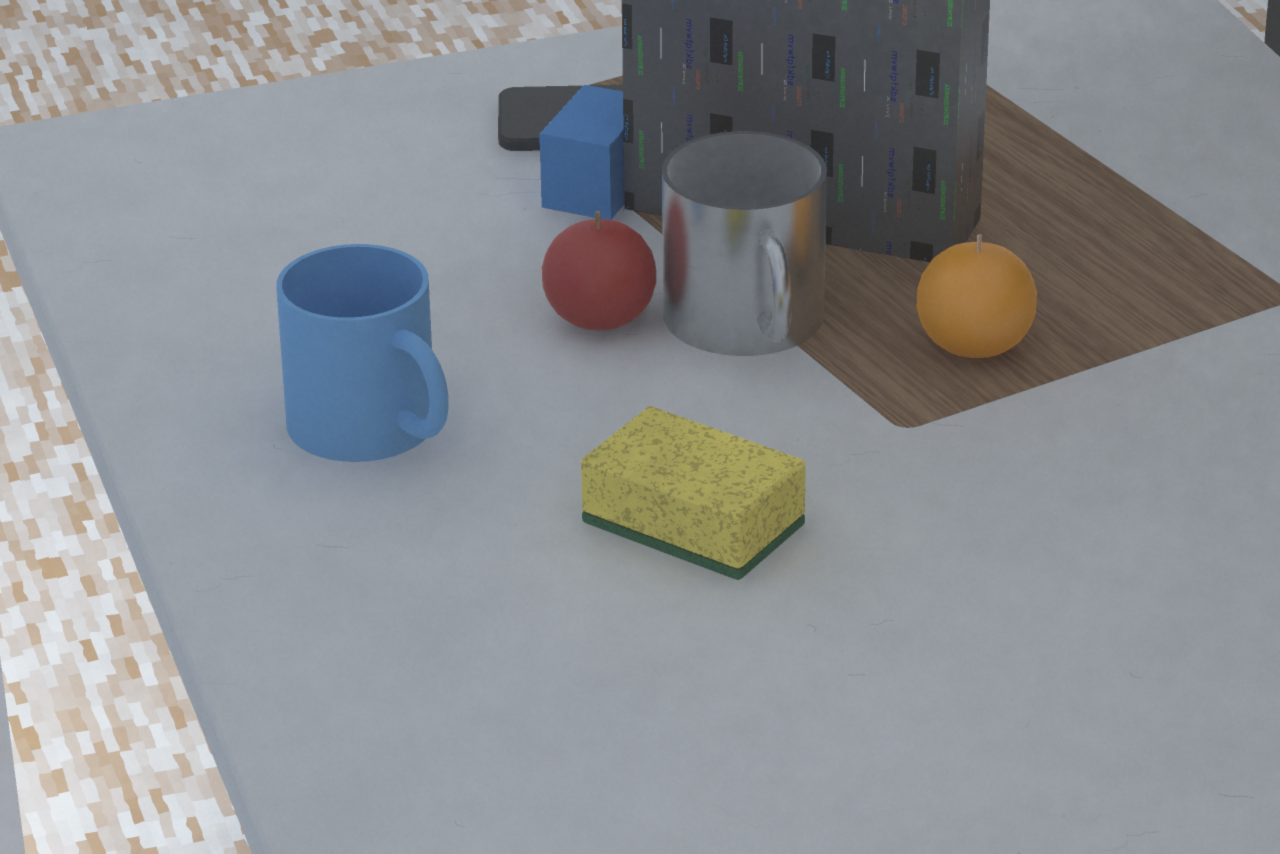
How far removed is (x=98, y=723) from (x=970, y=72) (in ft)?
4.42

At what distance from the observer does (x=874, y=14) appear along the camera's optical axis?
2032mm

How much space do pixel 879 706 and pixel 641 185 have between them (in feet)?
1.62

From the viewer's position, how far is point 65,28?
4.28m

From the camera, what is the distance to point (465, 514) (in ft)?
6.20

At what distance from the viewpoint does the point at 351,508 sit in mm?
1896

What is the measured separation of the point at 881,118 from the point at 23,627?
1429 millimetres

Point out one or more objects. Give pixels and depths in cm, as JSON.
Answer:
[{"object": "block", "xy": [585, 155], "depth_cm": 212.9}, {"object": "sponge", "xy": [693, 492], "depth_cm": 183.4}]

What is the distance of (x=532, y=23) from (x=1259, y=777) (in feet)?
8.80

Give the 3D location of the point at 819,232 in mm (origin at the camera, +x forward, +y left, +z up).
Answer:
(2006, -97, 105)

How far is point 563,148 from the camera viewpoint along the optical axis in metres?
2.13

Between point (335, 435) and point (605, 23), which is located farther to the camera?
point (605, 23)

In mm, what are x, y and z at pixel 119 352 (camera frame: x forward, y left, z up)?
(2029, 285, 41)

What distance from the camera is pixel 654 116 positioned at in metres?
2.12

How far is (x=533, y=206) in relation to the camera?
2.16 meters

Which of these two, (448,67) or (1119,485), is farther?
(448,67)

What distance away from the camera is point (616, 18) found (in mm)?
4285

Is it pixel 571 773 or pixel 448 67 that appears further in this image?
pixel 448 67
